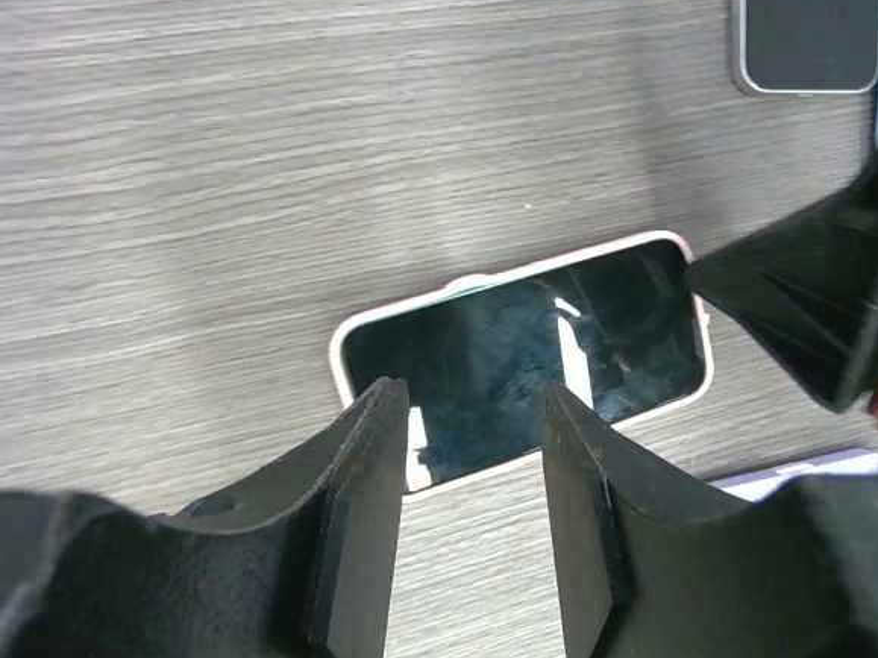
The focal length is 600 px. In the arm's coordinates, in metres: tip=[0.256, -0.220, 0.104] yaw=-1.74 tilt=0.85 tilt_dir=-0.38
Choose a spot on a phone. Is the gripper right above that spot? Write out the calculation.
Phone: at (807, 17)
Where the gripper would land: (423, 359)
Gap right in the image ≈ 0.164 m
Gap up in the image ≈ 0.145 m
Image right, in the arm's axes = (cos(yaw), sin(yaw)) = (cos(-1.74), sin(-1.74)) = (-0.168, -0.986)
Image up, in the arm's axes = (-sin(yaw), cos(yaw)) = (0.986, -0.168)
Move = gap right × image right + gap up × image up = 0.164 × (-0.168, -0.986) + 0.145 × (0.986, -0.168) = (0.115, -0.186) m
New position = tip + move = (0.256, -0.220) + (0.115, -0.186) = (0.371, -0.406) m
Length of the move = √(0.115² + (-0.186)²) = 0.219 m
Lined up (within 0.02 m)? 0.219 ≥ 0.02, so no
